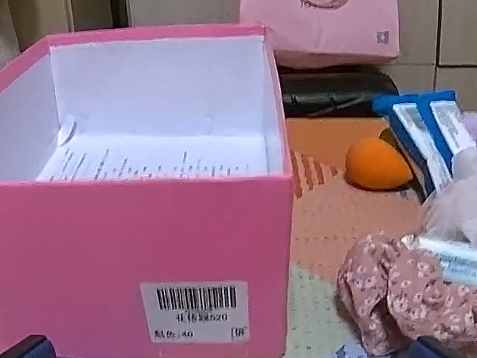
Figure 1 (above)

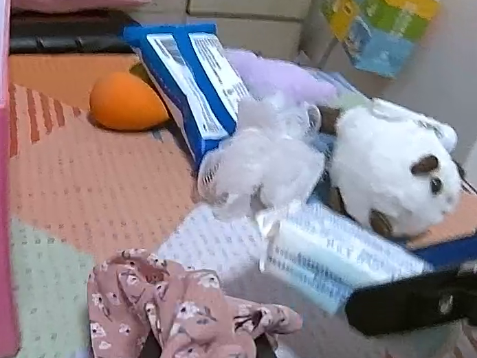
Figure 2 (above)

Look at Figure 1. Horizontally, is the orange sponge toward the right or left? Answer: Right.
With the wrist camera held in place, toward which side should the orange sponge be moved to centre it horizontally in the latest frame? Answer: Right.
